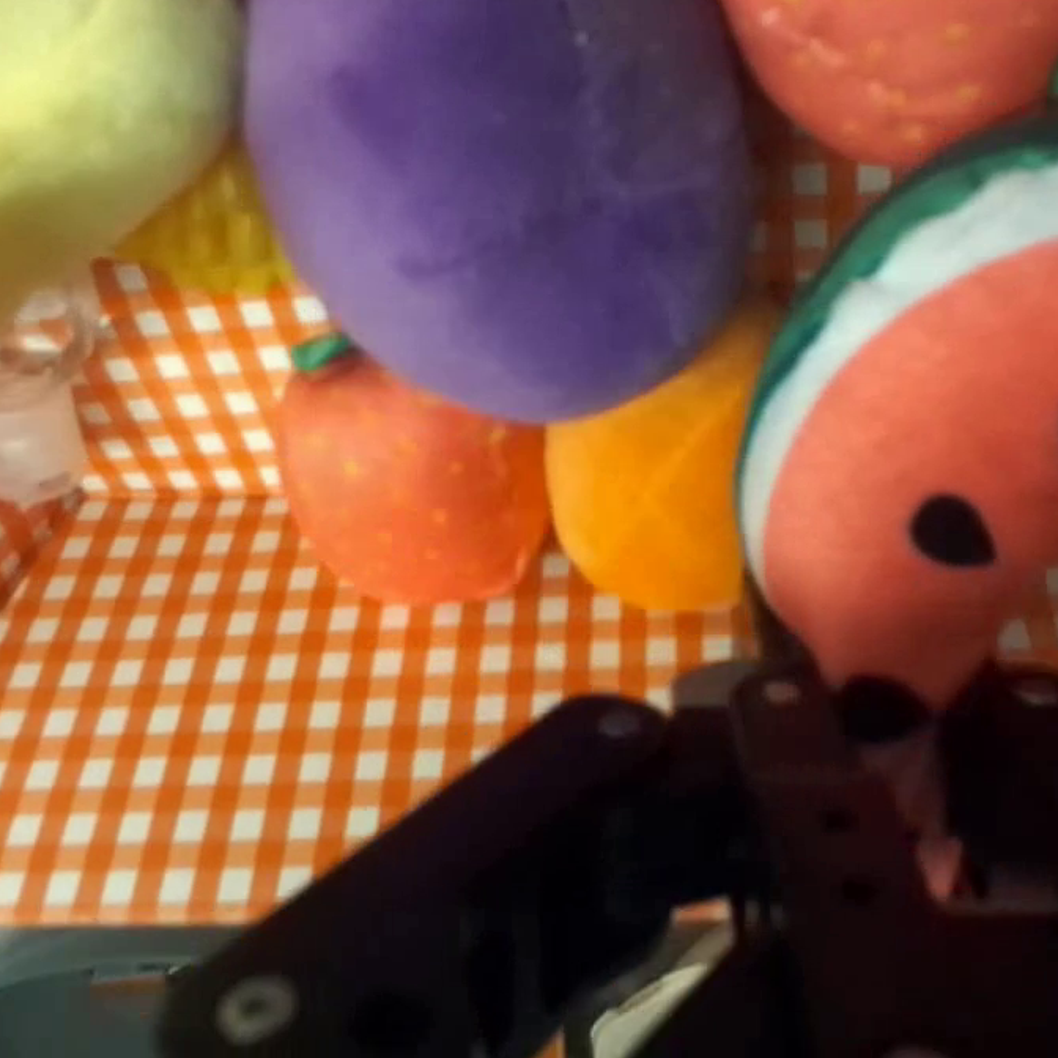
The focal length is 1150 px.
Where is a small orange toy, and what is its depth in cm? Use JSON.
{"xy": [411, 474], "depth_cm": 19.3}
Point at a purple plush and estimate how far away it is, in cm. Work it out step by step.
Position in the image: (496, 131)
Edge pixels: (258, 175), (748, 175)
Apparent size = 748 - 258 = 490 px
True size ≈ 5.8 cm
Distance from the camera = focal length · true size / apparent size = 1150 · 5.8 / 490 = 13.6 cm
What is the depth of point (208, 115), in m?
0.136
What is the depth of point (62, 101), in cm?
12.6
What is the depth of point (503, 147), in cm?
12.9
